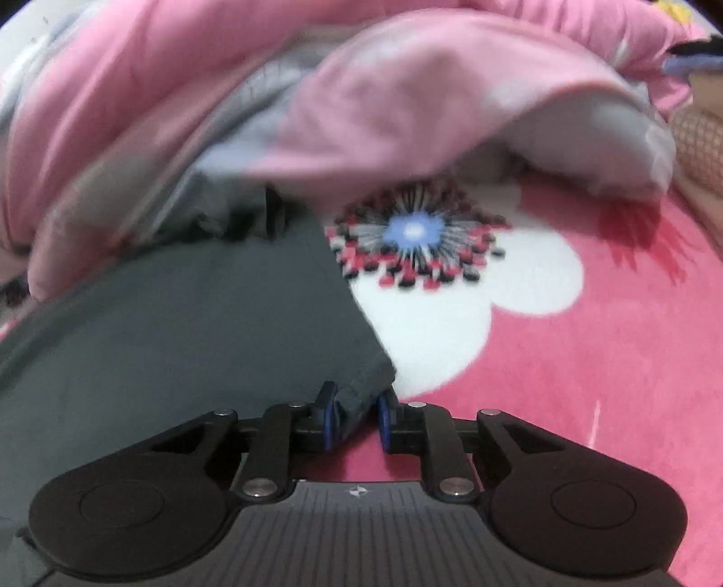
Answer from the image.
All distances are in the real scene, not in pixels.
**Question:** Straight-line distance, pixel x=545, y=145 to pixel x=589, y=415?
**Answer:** 18.5 centimetres

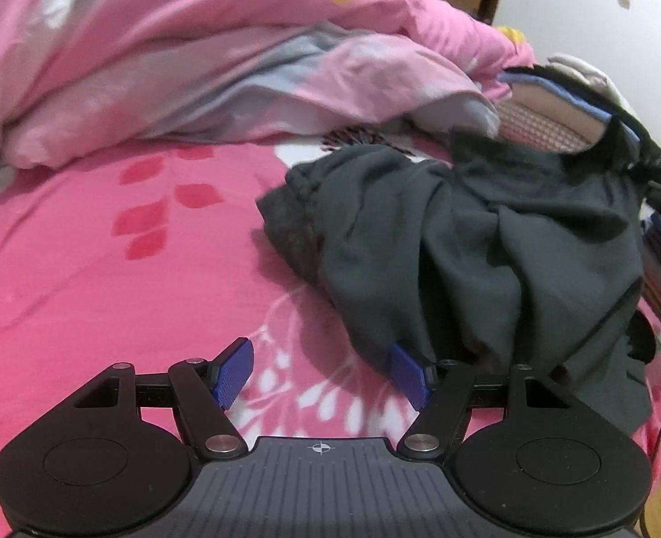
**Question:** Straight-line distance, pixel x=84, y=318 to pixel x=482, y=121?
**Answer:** 52.8 centimetres

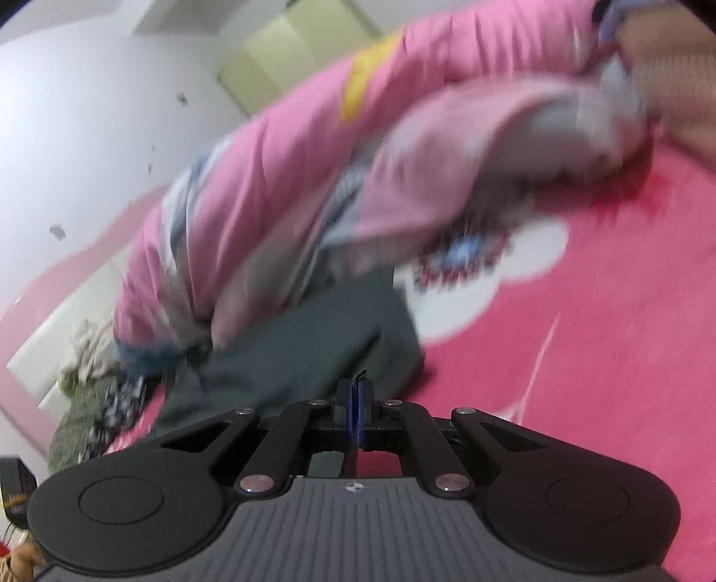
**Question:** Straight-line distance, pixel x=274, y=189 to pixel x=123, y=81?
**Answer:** 197.1 centimetres

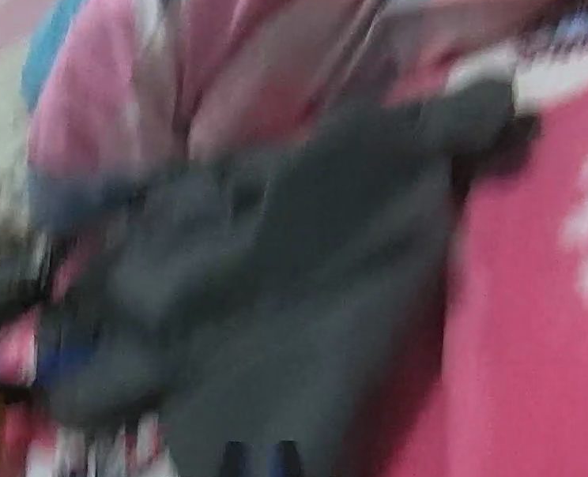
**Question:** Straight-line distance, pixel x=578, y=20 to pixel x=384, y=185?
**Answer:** 30.7 centimetres

